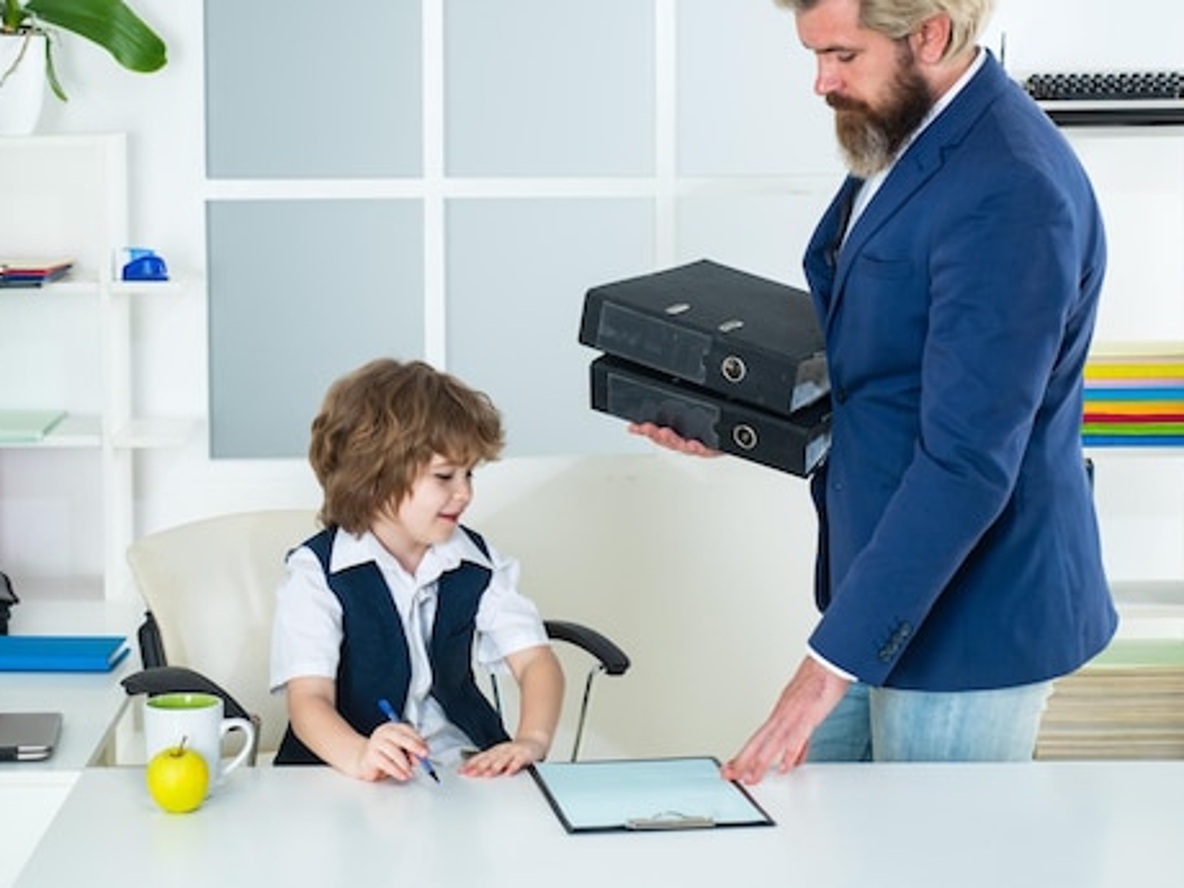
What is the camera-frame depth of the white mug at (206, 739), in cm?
240.8
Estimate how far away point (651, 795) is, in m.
2.387
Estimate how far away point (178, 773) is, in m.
2.322
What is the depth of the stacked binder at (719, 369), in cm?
272.1
